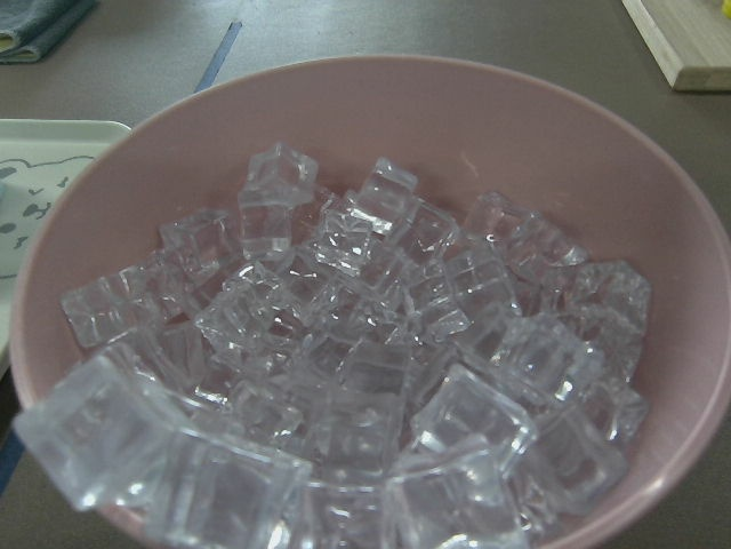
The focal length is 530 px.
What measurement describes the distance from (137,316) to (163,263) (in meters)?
0.03

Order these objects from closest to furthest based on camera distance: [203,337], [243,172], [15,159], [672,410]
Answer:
[672,410]
[203,337]
[243,172]
[15,159]

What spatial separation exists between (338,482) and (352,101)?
6.14 inches

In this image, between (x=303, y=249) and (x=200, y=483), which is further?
(x=303, y=249)

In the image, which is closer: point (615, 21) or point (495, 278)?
point (495, 278)

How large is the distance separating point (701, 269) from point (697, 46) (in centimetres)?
31.6

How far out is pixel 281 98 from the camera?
8.74 inches

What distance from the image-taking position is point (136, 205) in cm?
19.6

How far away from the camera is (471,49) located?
42.4 cm

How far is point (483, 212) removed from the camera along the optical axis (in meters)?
0.22

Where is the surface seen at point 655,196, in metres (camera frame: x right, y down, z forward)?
(0.092, -0.026, 0.168)

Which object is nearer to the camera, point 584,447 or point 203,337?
point 584,447

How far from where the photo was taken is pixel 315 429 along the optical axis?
6.00 inches

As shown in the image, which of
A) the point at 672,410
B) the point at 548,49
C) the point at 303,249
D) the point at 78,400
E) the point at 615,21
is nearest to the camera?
the point at 78,400

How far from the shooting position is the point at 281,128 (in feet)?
0.75

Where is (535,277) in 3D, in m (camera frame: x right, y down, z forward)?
(0.063, 0.000, 0.199)

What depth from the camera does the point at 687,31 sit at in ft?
1.29

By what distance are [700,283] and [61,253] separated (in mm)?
188

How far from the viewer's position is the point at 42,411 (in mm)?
108

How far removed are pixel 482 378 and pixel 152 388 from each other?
9.4cm

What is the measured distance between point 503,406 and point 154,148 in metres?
0.15

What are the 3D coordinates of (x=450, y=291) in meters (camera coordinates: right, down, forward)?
(0.030, 0.005, 0.189)

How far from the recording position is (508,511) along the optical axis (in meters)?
0.12
